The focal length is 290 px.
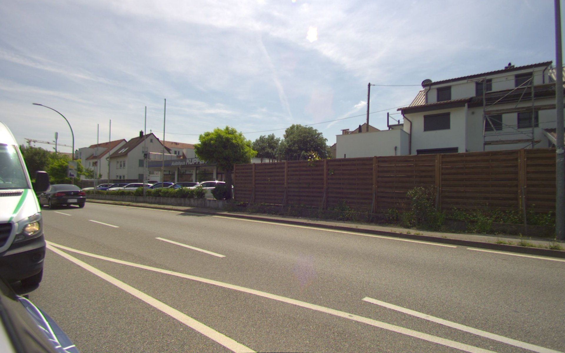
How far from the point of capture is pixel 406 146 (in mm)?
21620

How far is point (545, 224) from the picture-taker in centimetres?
689

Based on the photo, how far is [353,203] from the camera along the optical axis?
10.1 metres

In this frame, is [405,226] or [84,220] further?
[84,220]

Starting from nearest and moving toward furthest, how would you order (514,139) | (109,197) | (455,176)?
(455,176) < (514,139) < (109,197)

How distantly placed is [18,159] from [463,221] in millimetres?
9613

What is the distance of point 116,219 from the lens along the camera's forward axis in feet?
40.9

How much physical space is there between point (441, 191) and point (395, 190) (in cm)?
128

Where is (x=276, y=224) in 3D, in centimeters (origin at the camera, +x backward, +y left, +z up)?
(-1010, 5, -162)

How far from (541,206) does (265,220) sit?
7.75 meters

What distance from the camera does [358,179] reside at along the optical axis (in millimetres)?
10066

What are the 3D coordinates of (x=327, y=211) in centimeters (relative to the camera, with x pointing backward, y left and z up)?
(-1040, -175, -125)

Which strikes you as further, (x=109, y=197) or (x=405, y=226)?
(x=109, y=197)

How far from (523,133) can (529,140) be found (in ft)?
5.81

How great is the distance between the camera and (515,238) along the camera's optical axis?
6618 millimetres

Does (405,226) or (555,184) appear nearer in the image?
(555,184)

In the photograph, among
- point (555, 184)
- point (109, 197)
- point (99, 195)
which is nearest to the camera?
point (555, 184)

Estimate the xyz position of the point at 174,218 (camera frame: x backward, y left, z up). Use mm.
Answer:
(-12359, 4369, -1753)

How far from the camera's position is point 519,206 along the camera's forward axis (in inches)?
286

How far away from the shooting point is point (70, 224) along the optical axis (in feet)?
36.5

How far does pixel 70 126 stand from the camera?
32596 mm

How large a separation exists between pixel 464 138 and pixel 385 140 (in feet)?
17.1

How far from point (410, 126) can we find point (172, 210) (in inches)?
707
